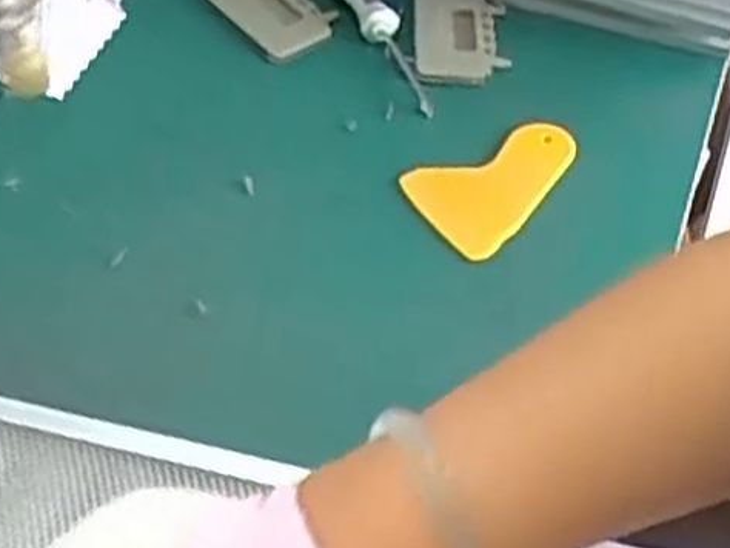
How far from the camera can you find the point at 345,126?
2.228 feet

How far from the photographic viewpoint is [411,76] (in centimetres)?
70.2

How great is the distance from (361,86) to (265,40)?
74 millimetres

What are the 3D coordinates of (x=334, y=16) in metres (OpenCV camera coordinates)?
(-0.019, -0.160, 0.734)

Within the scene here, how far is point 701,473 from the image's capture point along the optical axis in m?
0.413

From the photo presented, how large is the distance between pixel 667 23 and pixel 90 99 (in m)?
0.337

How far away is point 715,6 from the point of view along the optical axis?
2.200ft

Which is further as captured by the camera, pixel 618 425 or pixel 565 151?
pixel 565 151

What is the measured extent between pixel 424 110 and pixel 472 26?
64 millimetres

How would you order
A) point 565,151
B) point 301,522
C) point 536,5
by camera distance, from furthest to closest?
point 536,5
point 565,151
point 301,522

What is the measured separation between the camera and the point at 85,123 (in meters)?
0.665

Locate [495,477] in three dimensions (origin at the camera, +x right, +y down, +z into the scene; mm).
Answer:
(44, 69, 404)

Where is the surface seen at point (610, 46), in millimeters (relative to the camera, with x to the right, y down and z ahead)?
(151, -140, 716)

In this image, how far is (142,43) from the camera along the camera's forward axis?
27.29 inches

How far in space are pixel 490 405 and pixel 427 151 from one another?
0.296 meters

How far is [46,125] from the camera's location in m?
0.667

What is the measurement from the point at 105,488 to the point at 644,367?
25.0 cm

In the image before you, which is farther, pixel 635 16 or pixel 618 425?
pixel 635 16

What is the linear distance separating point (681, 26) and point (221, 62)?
274 millimetres

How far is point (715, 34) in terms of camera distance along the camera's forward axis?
682mm

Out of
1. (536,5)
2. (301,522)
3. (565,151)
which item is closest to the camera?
(301,522)

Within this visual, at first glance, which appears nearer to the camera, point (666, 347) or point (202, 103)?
point (666, 347)

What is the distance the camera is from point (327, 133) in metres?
0.678
